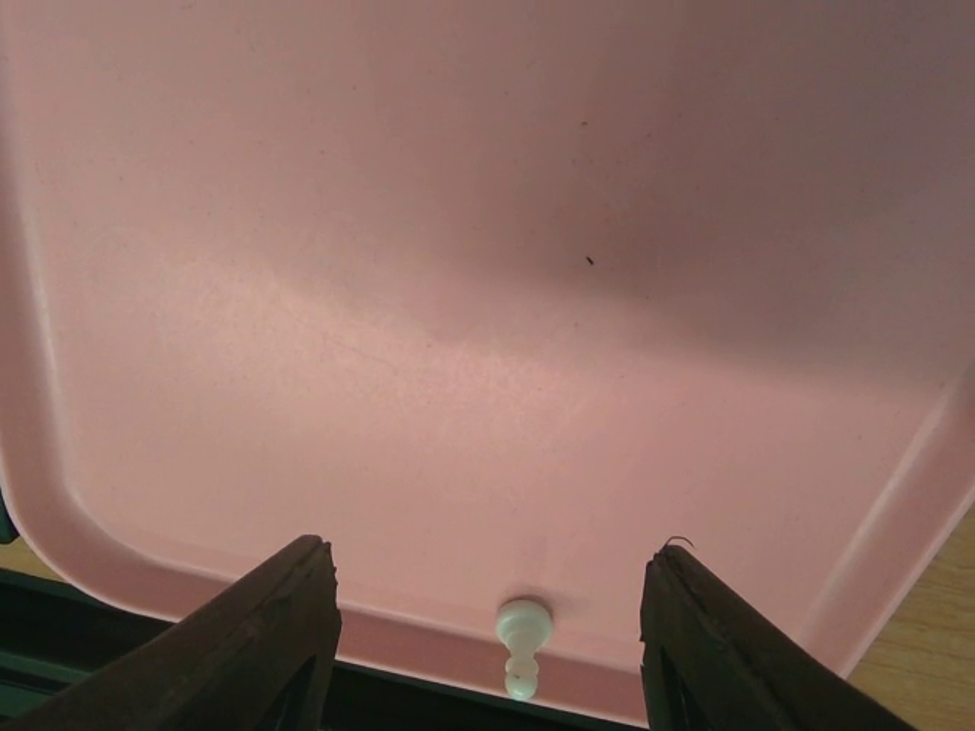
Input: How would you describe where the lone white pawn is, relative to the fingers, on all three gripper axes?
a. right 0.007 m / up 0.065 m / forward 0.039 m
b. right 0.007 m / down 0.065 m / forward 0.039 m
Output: b. right 0.007 m / down 0.065 m / forward 0.039 m
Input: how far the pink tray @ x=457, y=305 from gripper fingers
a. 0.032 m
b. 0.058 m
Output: b. 0.058 m
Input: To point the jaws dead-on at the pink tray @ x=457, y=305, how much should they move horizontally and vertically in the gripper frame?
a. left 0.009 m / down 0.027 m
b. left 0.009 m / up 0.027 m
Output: b. left 0.009 m / up 0.027 m
